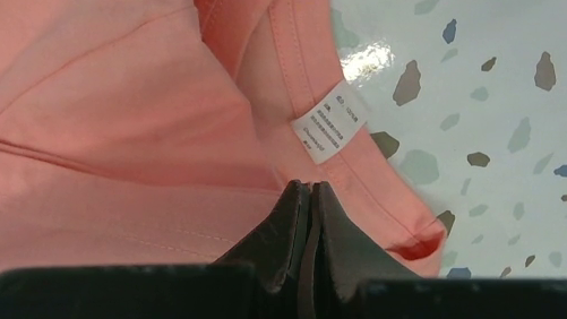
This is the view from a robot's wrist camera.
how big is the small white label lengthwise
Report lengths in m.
~0.034m
